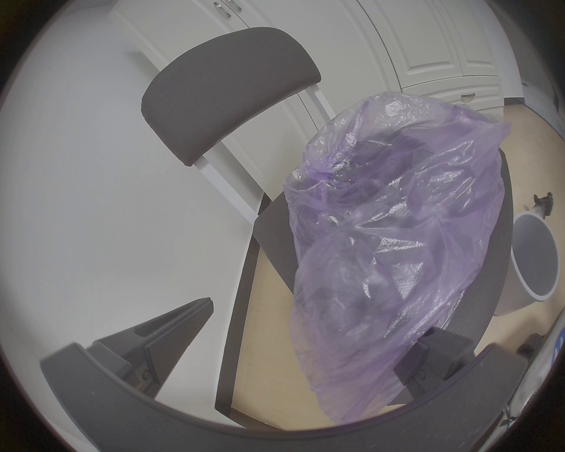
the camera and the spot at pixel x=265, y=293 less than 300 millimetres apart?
No.

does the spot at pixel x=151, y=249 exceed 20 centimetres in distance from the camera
Yes.

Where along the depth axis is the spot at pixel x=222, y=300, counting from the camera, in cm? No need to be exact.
Roughly 63 centimetres.

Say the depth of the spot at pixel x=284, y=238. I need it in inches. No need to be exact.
Roughly 9 inches.

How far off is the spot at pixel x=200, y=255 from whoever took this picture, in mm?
Roughly 621 millimetres.

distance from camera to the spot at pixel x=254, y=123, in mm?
Roughly 569 millimetres.

